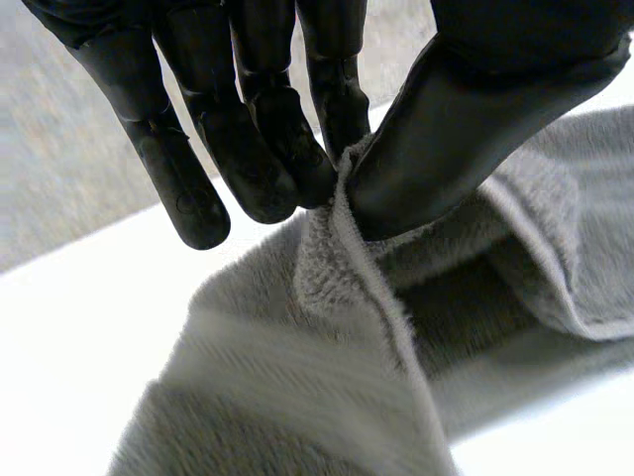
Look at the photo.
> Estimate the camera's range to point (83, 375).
36.5 cm
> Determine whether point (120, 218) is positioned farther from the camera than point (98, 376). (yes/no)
yes
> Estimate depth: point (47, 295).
48.8 cm
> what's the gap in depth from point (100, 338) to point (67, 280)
10.7 cm
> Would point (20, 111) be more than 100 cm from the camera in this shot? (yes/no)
no
